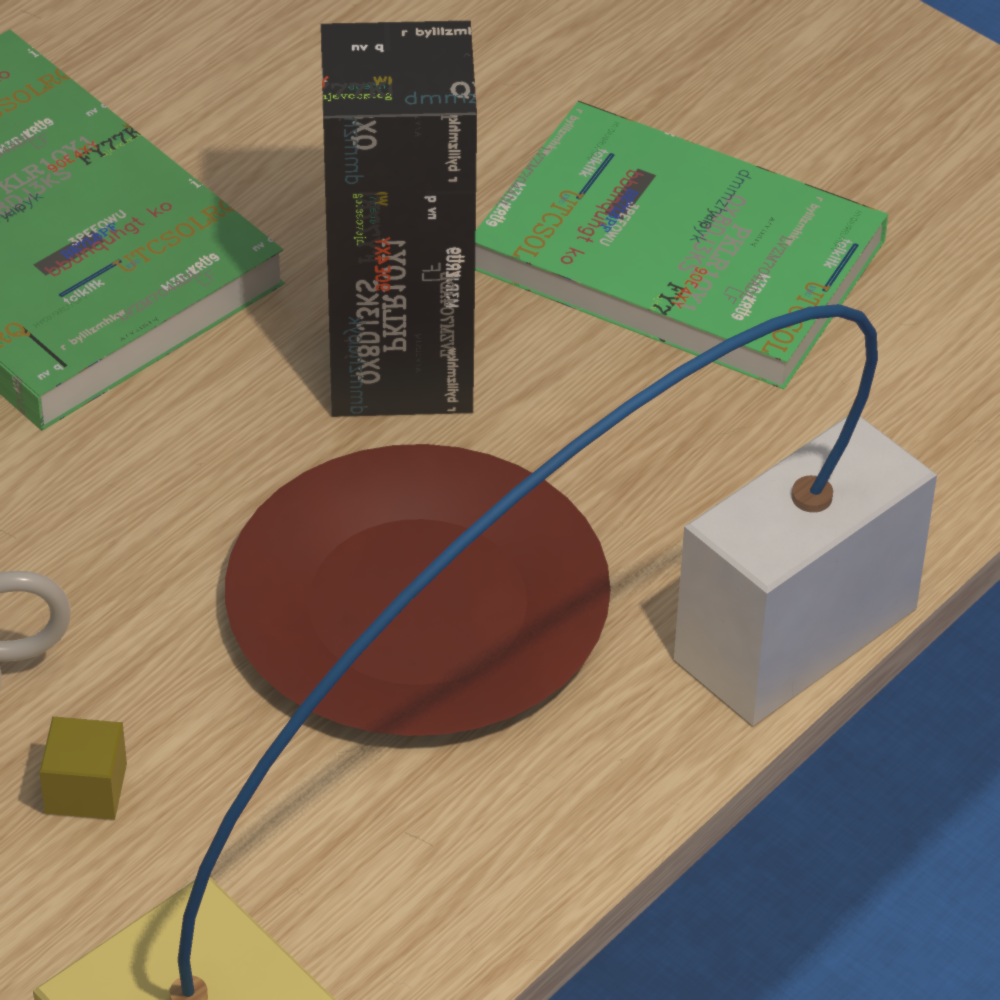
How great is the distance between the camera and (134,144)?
1966 millimetres

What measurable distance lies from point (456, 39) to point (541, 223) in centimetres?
20.4

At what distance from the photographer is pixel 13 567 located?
1.793 m

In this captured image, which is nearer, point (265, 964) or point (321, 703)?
point (265, 964)

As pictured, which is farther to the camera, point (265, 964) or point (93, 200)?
point (93, 200)

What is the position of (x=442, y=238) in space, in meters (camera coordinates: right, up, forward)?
(-0.028, 0.129, 1.774)

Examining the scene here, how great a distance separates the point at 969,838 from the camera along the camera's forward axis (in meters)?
2.539

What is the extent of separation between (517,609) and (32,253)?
343mm

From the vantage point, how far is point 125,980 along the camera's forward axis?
1.566 m

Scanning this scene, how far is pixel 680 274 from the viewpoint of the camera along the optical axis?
75.22 inches

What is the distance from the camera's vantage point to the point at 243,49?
6.758 feet

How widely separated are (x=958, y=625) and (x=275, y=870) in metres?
1.099

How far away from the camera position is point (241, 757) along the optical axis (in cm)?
171.4

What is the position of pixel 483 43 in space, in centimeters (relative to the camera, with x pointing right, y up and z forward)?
(-0.9, 26.2, 206.6)

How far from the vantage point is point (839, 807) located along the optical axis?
2556mm

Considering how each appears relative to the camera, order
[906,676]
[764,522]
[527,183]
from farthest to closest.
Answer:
[906,676]
[527,183]
[764,522]

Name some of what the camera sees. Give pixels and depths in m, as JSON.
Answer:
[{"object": "cube", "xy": [83, 768], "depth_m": 1.666}, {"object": "box", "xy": [400, 215], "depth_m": 1.762}]

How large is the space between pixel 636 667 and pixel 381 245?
24.3 centimetres
